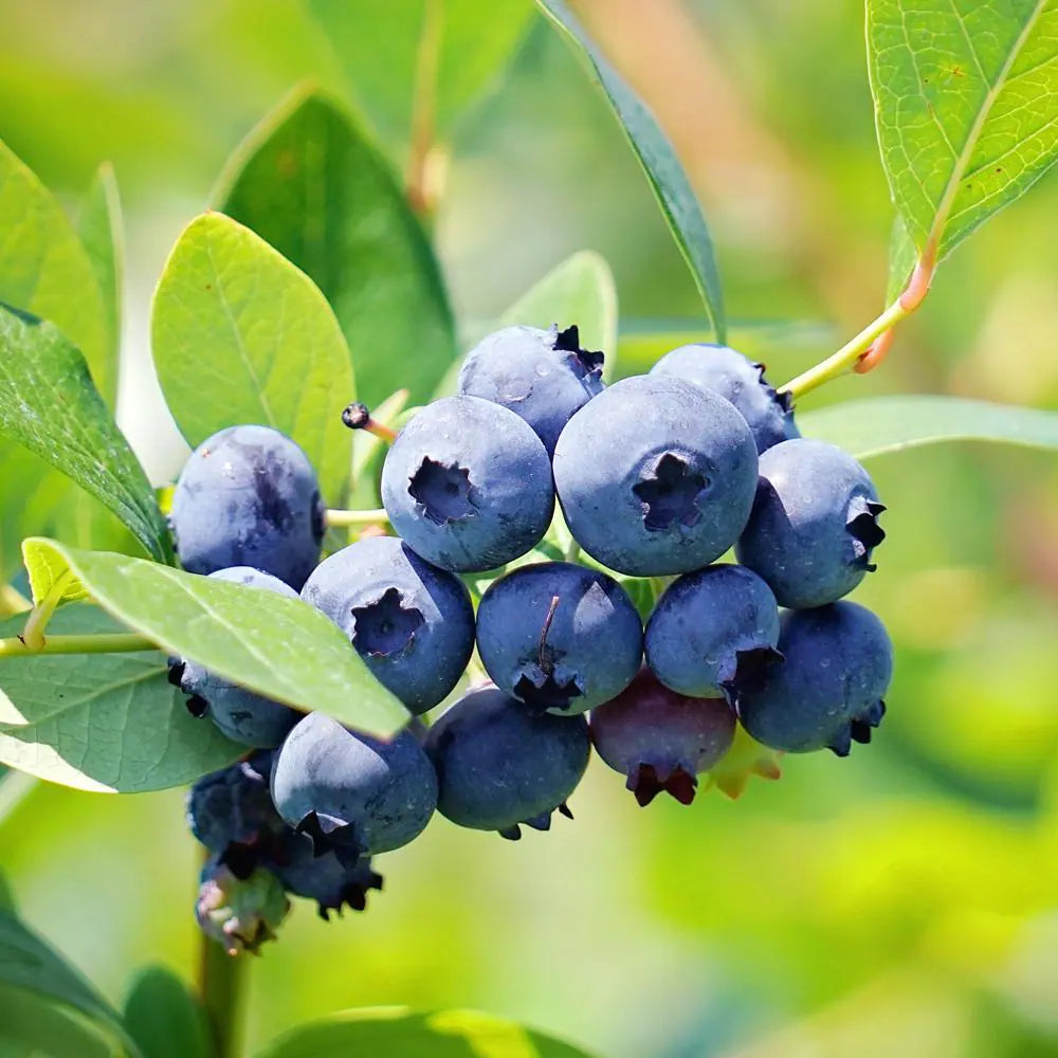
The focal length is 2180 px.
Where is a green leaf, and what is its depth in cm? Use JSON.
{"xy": [241, 636], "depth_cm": 15.8}
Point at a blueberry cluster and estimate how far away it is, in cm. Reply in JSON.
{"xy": [535, 607], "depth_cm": 17.4}
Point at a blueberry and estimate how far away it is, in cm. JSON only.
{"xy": [656, 476], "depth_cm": 17.2}
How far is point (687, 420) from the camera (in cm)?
17.2
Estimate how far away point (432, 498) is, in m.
0.175
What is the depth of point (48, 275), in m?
0.212
